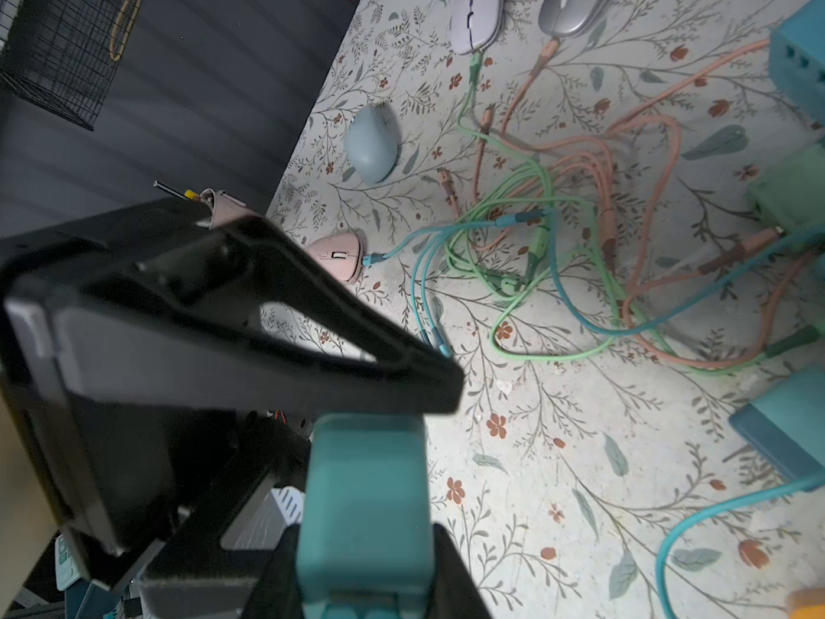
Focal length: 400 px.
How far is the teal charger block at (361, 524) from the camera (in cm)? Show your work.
Physical span ≈ 2.6 cm
Edge pixels: (304, 517), (433, 534)
Span in the image = √((433 − 304)² + (534 − 517)²) = 130 px
Distance from the camera = focal length × physical span ÷ span in the image = 400 × 2.6 ÷ 130 = 8.0 cm
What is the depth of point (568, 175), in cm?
32.9
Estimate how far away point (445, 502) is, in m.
0.340
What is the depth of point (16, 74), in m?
0.487
